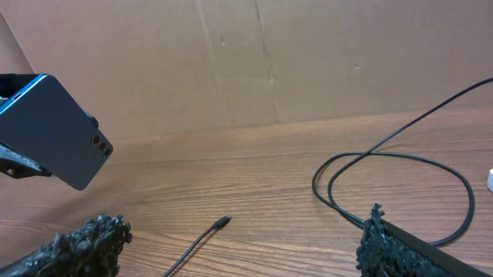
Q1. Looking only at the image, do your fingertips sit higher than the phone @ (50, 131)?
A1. no

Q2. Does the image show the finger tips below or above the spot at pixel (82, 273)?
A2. above

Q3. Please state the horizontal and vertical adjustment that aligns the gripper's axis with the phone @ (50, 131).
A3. left by 21.5 cm, then down by 3.7 cm

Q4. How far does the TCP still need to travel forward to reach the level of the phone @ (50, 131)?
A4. ~17.7 cm

